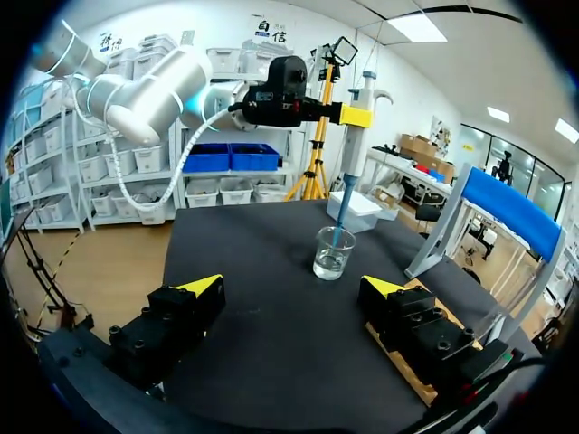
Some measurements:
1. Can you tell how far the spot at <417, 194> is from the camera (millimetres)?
around 2787 mm
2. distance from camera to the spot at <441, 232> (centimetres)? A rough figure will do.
around 30 cm
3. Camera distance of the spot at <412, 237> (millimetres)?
around 503 mm
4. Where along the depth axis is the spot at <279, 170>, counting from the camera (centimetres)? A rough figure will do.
around 174 cm
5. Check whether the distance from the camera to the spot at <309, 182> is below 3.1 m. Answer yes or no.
yes
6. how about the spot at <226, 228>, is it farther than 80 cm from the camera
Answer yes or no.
no
